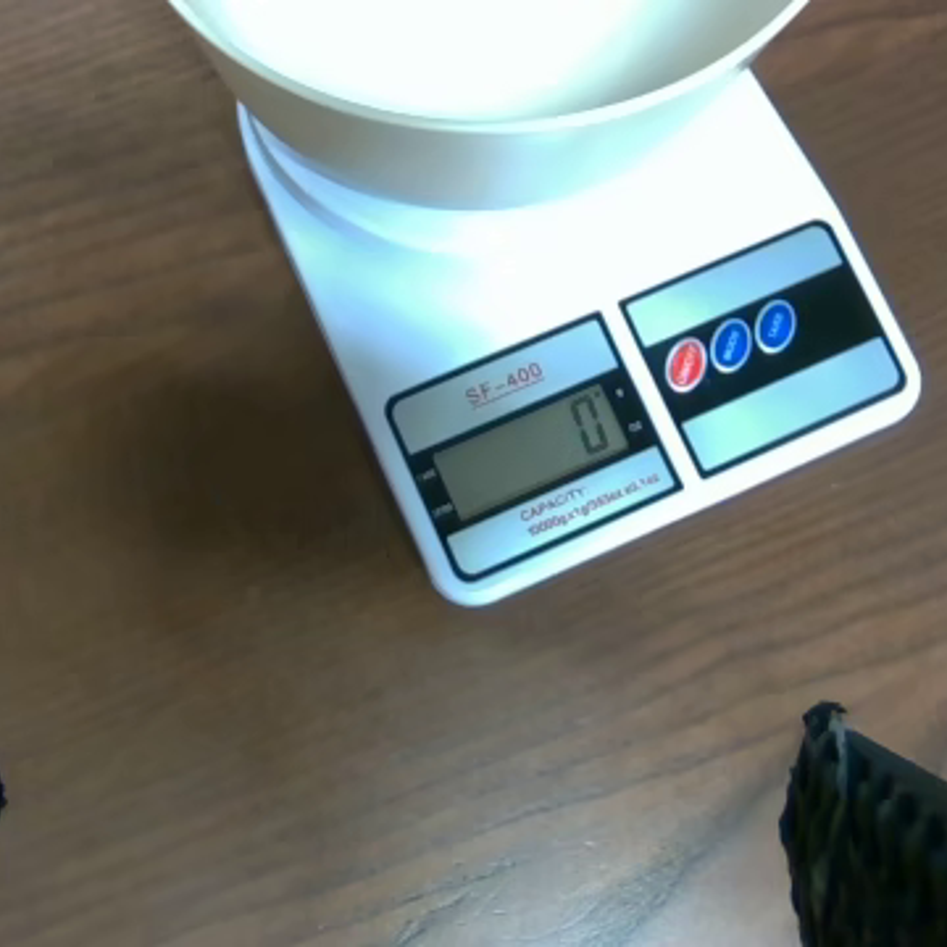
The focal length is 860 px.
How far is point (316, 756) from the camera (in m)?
0.23
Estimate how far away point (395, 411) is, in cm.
23.7
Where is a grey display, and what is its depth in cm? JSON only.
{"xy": [561, 437], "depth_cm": 23.7}
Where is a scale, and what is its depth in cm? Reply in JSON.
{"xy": [614, 345], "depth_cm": 24.1}
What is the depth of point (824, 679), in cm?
23.5
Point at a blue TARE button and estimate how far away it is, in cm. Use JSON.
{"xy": [777, 319], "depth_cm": 24.3}
